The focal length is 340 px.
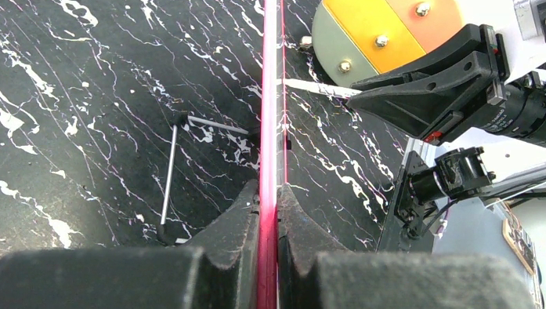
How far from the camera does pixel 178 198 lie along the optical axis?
1.218 feet

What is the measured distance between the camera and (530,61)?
0.801 feet

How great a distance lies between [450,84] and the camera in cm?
27.7

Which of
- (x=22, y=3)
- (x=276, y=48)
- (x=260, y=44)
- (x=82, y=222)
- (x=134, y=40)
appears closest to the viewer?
(x=276, y=48)

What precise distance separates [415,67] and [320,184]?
0.832 ft

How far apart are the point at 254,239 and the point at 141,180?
29.7cm

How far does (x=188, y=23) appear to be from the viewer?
1.584 ft

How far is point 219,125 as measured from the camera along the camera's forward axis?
443 mm

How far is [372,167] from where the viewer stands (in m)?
0.631

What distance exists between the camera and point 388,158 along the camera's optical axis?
678 mm

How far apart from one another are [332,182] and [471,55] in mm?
308

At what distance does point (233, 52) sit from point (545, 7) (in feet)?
1.277

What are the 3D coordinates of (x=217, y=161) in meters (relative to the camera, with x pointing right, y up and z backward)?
(-0.069, -0.009, -0.421)

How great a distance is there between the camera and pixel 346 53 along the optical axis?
58.6 centimetres

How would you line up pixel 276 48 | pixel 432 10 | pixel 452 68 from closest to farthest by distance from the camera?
1. pixel 276 48
2. pixel 452 68
3. pixel 432 10

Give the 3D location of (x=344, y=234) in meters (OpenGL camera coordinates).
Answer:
(0.107, -0.121, -0.512)

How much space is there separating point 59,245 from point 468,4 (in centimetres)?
59.5

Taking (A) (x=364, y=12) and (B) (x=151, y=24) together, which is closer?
(B) (x=151, y=24)

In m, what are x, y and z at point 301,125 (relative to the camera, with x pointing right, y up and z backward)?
(0.047, 0.046, -0.549)

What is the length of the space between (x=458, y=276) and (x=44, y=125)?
36.9cm

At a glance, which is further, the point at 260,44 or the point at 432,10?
the point at 260,44

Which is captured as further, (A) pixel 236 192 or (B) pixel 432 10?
(B) pixel 432 10

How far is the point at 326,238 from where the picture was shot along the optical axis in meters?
0.084
